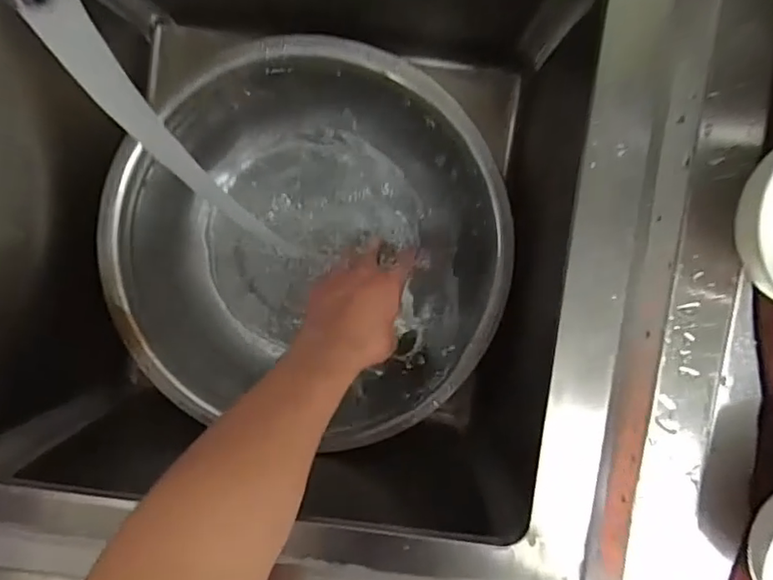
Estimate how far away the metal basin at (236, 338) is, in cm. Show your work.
Edge pixels: (97, 244), (515, 244)
True size ≈ 39.8 cm
Size in pixels = 515 - 97 = 418 px
Focal length ≈ 590 px
Distance from the camera = focal length * true size / size in pixels = 590 * 39.8 / 418 = 56.2 cm
